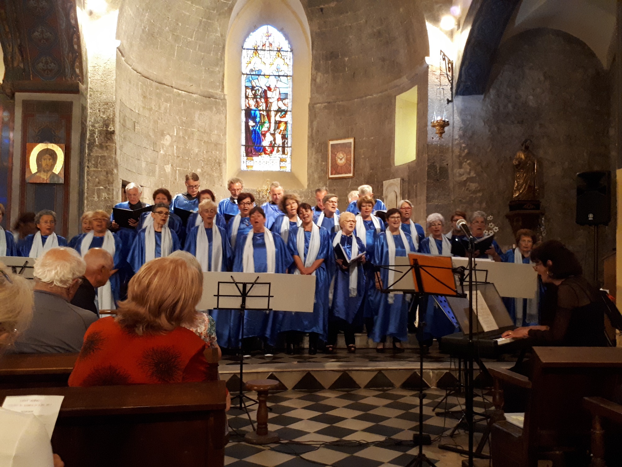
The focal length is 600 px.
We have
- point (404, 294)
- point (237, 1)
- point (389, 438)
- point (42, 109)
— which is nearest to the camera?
point (389, 438)

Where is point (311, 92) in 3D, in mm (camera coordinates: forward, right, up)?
(14500, 4, 3394)

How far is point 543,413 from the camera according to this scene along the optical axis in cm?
290

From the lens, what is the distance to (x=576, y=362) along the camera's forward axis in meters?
2.79

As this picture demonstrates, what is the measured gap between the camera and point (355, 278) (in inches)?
285

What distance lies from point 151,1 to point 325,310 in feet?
27.5

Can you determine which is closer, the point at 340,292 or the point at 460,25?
the point at 340,292

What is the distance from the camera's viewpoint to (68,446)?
6.38 feet

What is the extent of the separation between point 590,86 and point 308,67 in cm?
638

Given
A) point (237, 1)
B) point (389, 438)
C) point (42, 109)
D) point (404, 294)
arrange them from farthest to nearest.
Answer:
point (237, 1) → point (42, 109) → point (404, 294) → point (389, 438)

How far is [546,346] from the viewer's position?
3.47m

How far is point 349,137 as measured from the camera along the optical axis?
1391 cm

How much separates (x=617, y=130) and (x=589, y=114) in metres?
6.10

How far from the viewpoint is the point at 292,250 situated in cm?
720

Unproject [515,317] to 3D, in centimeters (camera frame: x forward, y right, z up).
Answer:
(750, 255, -105)

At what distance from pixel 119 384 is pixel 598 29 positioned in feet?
37.8

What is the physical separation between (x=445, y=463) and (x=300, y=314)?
3.32 meters

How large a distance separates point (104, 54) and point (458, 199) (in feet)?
23.0

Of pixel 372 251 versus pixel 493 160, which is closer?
pixel 372 251

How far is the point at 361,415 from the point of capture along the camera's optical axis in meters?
5.12

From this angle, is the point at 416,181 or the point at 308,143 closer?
the point at 416,181

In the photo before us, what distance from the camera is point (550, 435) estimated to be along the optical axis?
2.91m

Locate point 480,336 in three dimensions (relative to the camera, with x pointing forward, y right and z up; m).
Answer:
(4.51, 1.27, -0.77)
